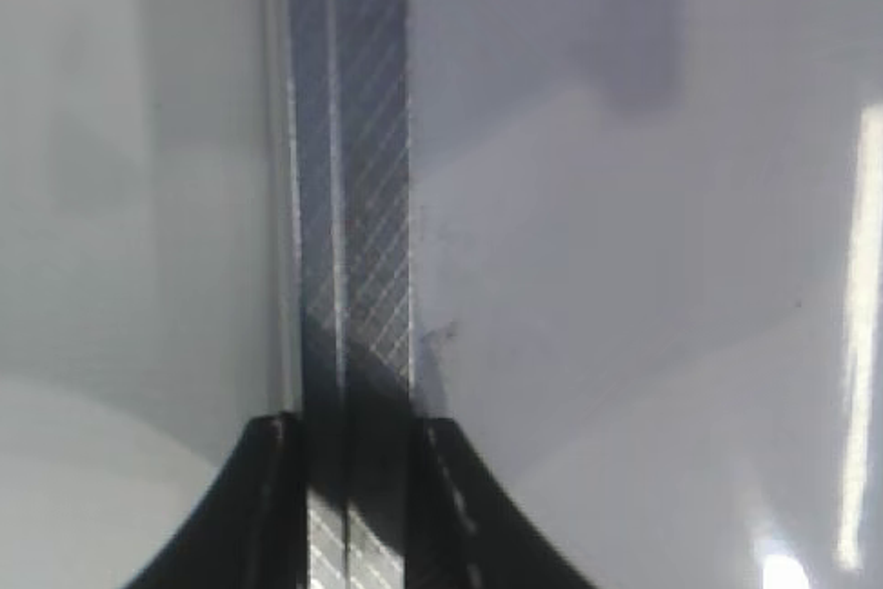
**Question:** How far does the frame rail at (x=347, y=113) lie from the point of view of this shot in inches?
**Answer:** 5.0 inches

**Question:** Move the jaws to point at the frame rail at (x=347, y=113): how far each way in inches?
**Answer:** Left 0.0 inches / up 1.8 inches

